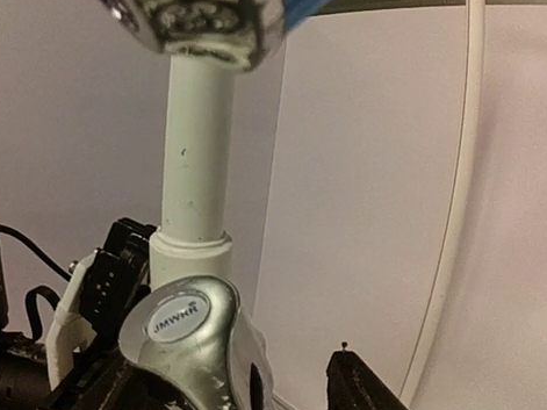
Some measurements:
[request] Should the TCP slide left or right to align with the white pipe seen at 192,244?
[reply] left
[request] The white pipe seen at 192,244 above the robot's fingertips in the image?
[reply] yes
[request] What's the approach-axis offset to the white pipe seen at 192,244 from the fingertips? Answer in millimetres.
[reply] 57 mm
